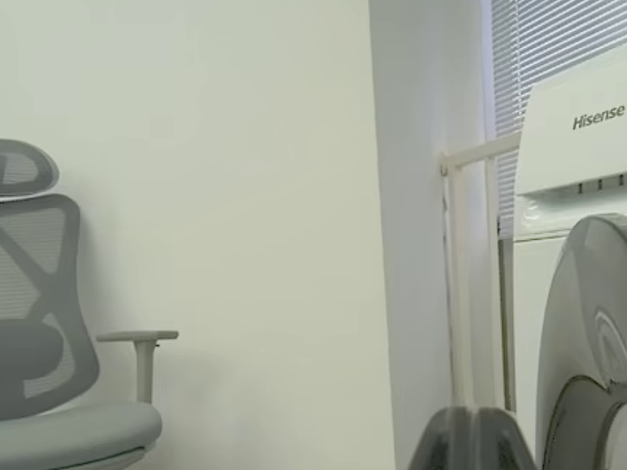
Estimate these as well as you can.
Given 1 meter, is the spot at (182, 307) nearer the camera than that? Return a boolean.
false
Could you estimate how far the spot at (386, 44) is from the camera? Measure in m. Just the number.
2.06
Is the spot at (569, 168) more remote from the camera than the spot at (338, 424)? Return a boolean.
false
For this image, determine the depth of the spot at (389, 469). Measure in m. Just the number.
1.90
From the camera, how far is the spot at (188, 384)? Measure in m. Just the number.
2.14
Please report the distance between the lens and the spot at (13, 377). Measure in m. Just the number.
2.10
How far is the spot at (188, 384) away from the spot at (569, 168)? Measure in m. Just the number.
1.76
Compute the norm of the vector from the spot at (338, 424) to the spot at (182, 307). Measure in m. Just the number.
0.56
